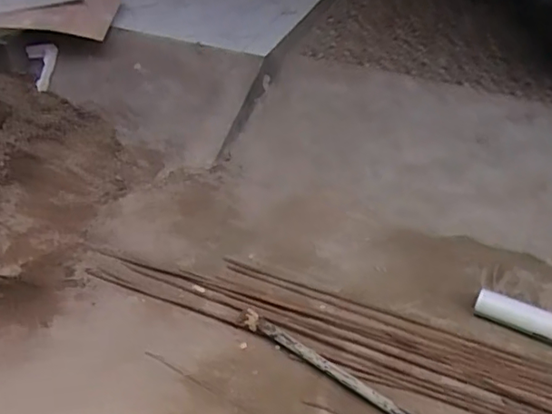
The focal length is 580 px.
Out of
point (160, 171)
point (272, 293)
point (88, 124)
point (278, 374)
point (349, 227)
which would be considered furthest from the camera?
point (88, 124)

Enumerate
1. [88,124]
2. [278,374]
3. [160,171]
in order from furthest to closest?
[88,124] > [160,171] > [278,374]

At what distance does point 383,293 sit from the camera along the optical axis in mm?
1867

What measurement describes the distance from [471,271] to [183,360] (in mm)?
958

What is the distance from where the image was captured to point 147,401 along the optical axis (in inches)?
63.95

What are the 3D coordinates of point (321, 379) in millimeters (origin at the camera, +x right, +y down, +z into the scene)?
(128, 481, 1632)

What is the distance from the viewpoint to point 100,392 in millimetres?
1690

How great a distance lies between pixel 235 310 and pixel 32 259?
0.75m

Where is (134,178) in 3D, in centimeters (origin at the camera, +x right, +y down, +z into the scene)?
(-58.5, -11.9, 242.2)

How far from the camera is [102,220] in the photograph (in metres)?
2.21

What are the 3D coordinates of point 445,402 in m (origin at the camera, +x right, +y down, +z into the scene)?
(0.452, 0.522, 1.559)

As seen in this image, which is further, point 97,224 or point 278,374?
point 97,224

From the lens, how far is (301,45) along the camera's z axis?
288.9cm

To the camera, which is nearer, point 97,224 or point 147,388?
point 147,388

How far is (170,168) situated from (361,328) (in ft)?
3.39

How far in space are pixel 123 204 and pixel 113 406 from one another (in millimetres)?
825

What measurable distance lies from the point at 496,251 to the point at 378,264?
0.44 m

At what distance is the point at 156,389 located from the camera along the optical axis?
1.65m

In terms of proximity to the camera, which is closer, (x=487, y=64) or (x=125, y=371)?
(x=125, y=371)

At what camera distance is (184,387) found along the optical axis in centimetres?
164.8

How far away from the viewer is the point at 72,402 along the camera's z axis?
1681 mm

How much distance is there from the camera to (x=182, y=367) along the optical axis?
1693 millimetres

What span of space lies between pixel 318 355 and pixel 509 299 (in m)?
0.61
